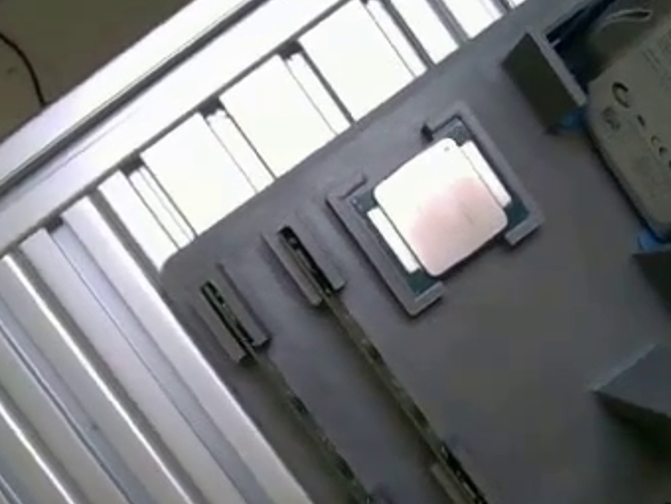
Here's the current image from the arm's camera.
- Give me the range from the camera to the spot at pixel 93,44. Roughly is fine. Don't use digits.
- One hundred fifteen centimetres.
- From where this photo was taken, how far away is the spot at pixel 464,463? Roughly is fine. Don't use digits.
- Twenty-nine centimetres.
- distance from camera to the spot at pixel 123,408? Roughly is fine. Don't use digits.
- Thirty-two centimetres.
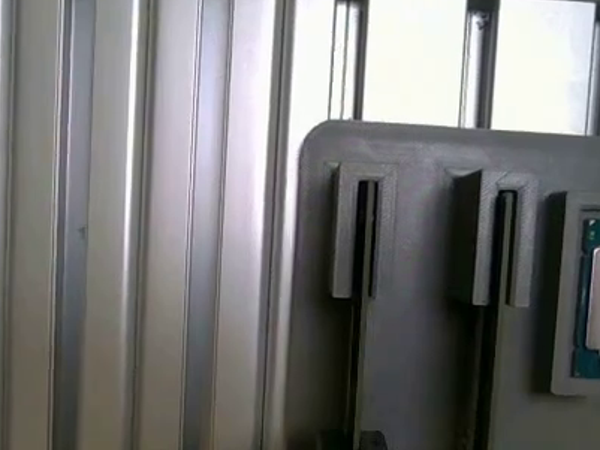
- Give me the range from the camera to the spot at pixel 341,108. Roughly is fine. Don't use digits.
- Eighteen centimetres.
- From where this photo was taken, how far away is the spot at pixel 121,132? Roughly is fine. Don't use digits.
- Eighteen centimetres.
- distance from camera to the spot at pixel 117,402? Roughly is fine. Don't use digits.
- Seventeen centimetres.
